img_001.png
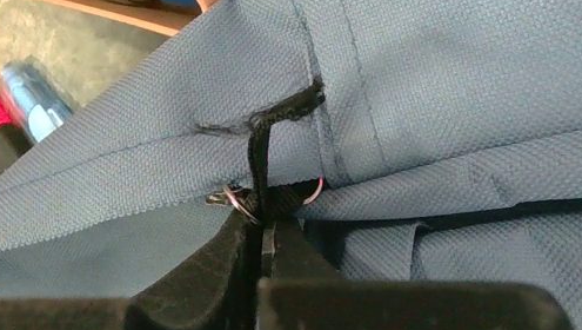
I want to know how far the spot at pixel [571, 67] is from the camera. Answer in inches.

approx. 3.3 in

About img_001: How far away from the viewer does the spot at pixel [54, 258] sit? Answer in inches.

approx. 6.9 in

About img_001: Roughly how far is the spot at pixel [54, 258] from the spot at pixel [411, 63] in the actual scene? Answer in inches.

approx. 5.4 in

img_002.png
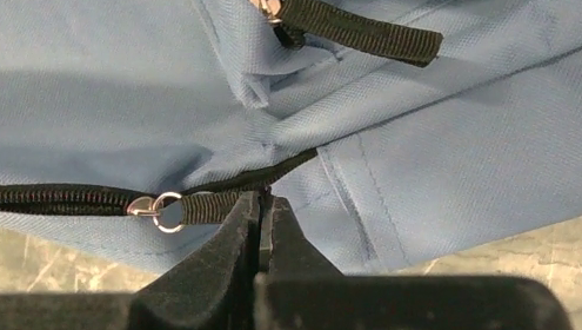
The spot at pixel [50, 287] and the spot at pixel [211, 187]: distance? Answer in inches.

approx. 6.8 in

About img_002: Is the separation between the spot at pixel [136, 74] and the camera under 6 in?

no

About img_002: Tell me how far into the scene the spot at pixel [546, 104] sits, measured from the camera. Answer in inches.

approx. 7.2 in

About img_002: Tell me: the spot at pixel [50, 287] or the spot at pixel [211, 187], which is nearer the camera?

the spot at pixel [211, 187]

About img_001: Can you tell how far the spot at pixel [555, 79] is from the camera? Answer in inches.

approx. 3.4 in

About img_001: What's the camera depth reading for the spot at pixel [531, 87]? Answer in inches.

approx. 3.6 in

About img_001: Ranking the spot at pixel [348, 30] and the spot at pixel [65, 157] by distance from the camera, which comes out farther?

the spot at pixel [65, 157]

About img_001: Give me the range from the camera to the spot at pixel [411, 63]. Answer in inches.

approx. 4.1 in

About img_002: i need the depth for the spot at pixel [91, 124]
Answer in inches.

approx. 8.5 in

